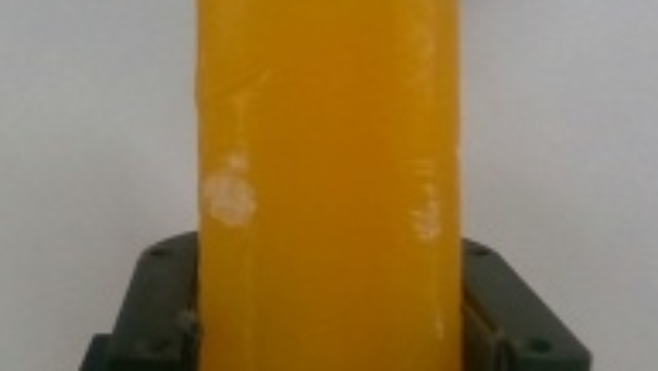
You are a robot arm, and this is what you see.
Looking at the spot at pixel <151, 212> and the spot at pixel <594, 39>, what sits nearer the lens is the spot at pixel <151, 212>.
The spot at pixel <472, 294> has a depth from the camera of 9.1 cm.
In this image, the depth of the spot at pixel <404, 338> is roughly 8.5 cm.
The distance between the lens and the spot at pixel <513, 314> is 8.5 cm.
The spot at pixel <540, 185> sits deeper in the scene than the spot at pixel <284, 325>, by 15.2 cm.
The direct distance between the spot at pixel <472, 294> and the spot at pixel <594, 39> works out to 19.0 cm.
